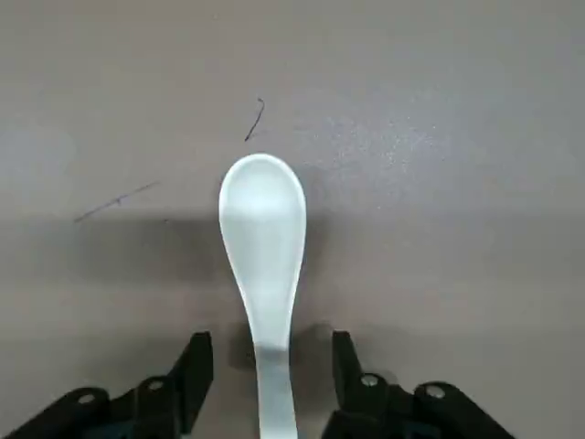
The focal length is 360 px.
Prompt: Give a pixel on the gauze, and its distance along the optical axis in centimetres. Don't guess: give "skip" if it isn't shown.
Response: skip

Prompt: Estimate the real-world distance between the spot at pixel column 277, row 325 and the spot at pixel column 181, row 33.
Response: About 13.4 cm, straight-line.

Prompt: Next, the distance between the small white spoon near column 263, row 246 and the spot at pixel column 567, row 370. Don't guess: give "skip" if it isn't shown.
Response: Just about 15.0 cm.

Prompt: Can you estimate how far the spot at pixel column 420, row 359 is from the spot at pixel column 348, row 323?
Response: Around 3.8 cm.

